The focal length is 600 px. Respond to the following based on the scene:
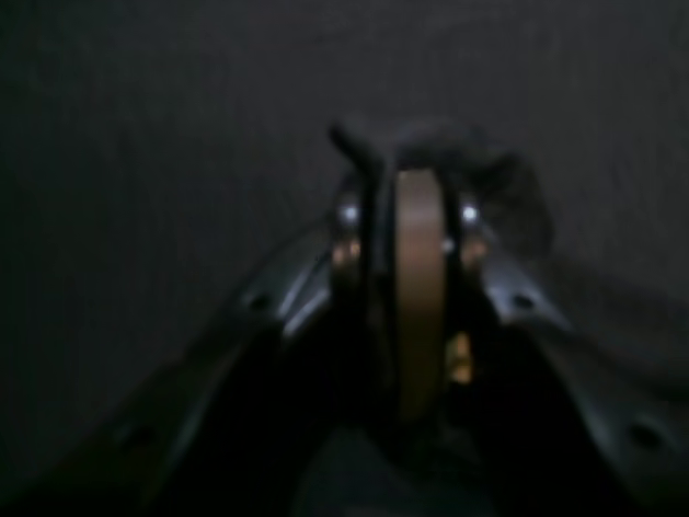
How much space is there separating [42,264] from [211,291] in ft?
0.20

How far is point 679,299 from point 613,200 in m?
0.04

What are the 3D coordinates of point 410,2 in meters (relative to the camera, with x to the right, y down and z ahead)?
(0.029, -0.111, 0.252)

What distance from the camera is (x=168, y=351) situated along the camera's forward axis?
0.21 meters

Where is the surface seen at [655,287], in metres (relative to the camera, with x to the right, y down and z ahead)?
(0.119, 0.011, 0.218)

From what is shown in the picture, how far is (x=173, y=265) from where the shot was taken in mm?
217

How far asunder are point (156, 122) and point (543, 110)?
15.5 cm

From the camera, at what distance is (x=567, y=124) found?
237mm

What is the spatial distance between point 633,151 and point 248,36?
0.17 metres

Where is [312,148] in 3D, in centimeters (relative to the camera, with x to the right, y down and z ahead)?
(-1.2, -4.3, 23.1)

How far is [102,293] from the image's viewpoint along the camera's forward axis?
21.4 cm

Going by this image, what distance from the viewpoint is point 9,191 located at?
0.740 ft

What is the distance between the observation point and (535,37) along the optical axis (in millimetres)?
249

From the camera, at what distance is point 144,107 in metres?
0.24

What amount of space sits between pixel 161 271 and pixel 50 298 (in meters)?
0.04

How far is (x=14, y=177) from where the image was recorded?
0.745 feet

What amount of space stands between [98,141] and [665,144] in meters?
0.23

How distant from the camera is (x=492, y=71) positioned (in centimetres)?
24.3
